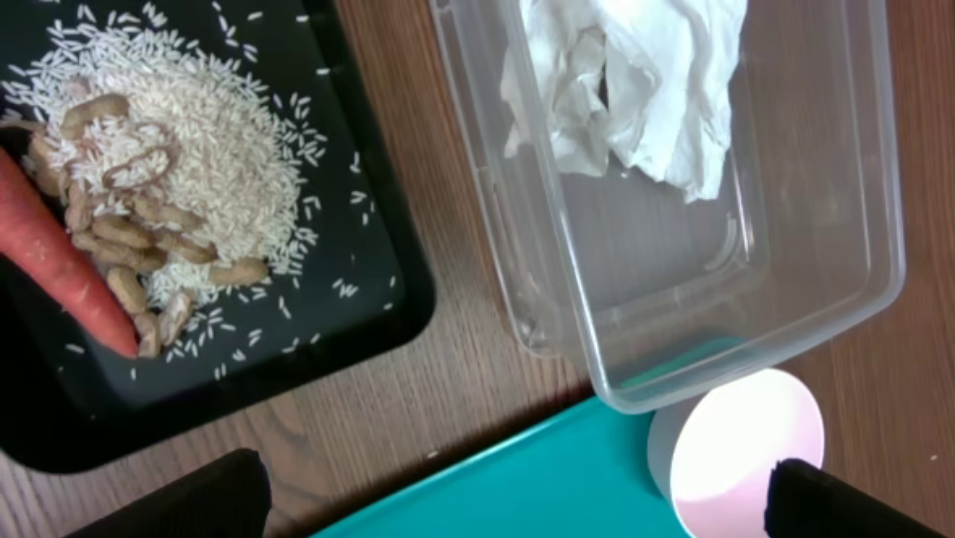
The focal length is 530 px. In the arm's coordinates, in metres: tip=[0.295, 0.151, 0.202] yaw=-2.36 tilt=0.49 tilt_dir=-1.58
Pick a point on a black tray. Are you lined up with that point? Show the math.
Black tray: pixel (84, 414)
Spot straight below the gripper: (384, 310)
Offset right in the picture: about -0.141 m
Offset up in the picture: about -0.044 m
Picture right, in the arm's axes = (cos(yaw), sin(yaw)) = (cos(-2.36), sin(-2.36)) = (-0.710, -0.704)
Picture up, in the arm's axes = (-sin(yaw), cos(yaw)) = (0.704, -0.710)
Move = offset right * picture right + offset up * picture up = -0.141 * (-0.710, -0.704) + (-0.044) * (0.704, -0.710) = (0.069, 0.131) m
New position = tip + move = (0.295, 0.151) + (0.069, 0.131) = (0.364, 0.282) m
Distance to move = sqrt(0.069^2 + 0.131^2) = 0.148 m
Lined up (within 0.02 m)? 0.148 >= 0.02, so no
